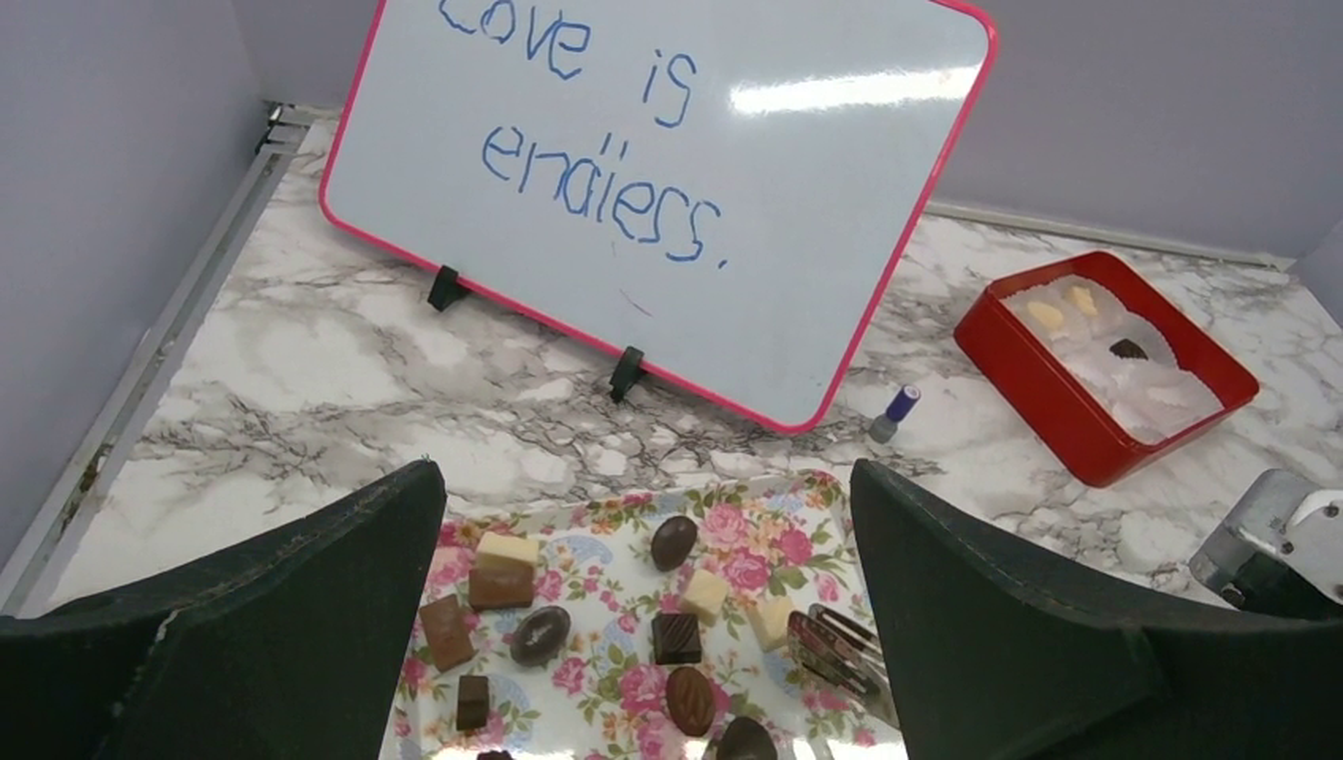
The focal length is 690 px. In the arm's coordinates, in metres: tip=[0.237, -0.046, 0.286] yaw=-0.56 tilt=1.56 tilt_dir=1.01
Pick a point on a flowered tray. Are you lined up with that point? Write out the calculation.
Flowered tray: pixel (575, 708)
Spot straight below the gripper: (563, 751)
Gap right in the picture ~ 0.004 m
Gap up in the picture ~ 0.022 m
Picture right, in the arm's axes = (cos(yaw), sin(yaw)) = (cos(-0.56), sin(-0.56)) = (0.847, -0.531)
Picture up, in the arm's axes = (-sin(yaw), cos(yaw)) = (0.531, 0.847)
Move = gap right * picture right + gap up * picture up = 0.004 * (0.847, -0.531) + 0.022 * (0.531, 0.847) = (0.015, 0.017) m
Goal = tip + move = (0.237, -0.046) + (0.015, 0.017) = (0.252, -0.029) m
Length of the move = sqrt(0.015**2 + 0.017**2) = 0.023 m
Lined up (within 0.02 m)? 0.023 >= 0.02, so no
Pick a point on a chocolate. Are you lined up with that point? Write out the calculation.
Chocolate: pixel (544, 632)
Spot straight below the gripper: (563, 751)
Gap right in the picture ~ -0.017 m
Gap up in the picture ~ 0.055 m
Picture right, in the arm's axes = (cos(yaw), sin(yaw)) = (cos(-0.56), sin(-0.56)) = (0.847, -0.531)
Picture up, in the arm's axes = (-sin(yaw), cos(yaw)) = (0.531, 0.847)
Move = gap right * picture right + gap up * picture up = -0.017 * (0.847, -0.531) + 0.055 * (0.531, 0.847) = (0.015, 0.056) m
Goal = tip + move = (0.237, -0.046) + (0.015, 0.056) = (0.252, 0.010) m
Length of the move = sqrt(0.015**2 + 0.056**2) = 0.058 m
Lined up (within 0.02 m)? 0.058 >= 0.02, so no
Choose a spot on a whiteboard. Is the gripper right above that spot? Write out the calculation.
Whiteboard: pixel (659, 162)
Spot straight below the gripper: (563, 751)
Gap right in the picture ~ 0.024 m
Gap up in the picture ~ 0.344 m
Picture right, in the arm's axes = (cos(yaw), sin(yaw)) = (cos(-0.56), sin(-0.56)) = (0.847, -0.531)
Picture up, in the arm's axes = (-sin(yaw), cos(yaw)) = (0.531, 0.847)
Move = gap right * picture right + gap up * picture up = 0.024 * (0.847, -0.531) + 0.344 * (0.531, 0.847) = (0.203, 0.279) m
Goal = tip + move = (0.237, -0.046) + (0.203, 0.279) = (0.440, 0.233) m
Length of the move = sqrt(0.203**2 + 0.279**2) = 0.345 m
Lined up (within 0.02 m)? 0.345 >= 0.02, so no
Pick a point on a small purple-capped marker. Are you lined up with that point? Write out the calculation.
Small purple-capped marker: pixel (882, 426)
Spot straight below the gripper: (563, 751)
Gap right in the picture ~ 0.217 m
Gap up in the picture ~ 0.228 m
Picture right, in the arm's axes = (cos(yaw), sin(yaw)) = (cos(-0.56), sin(-0.56)) = (0.847, -0.531)
Picture up, in the arm's axes = (-sin(yaw), cos(yaw)) = (0.531, 0.847)
Move = gap right * picture right + gap up * picture up = 0.217 * (0.847, -0.531) + 0.228 * (0.531, 0.847) = (0.305, 0.078) m
Goal = tip + move = (0.237, -0.046) + (0.305, 0.078) = (0.542, 0.032) m
Length of the move = sqrt(0.305**2 + 0.078**2) = 0.315 m
Lined up (within 0.02 m)? 0.315 >= 0.02, so no
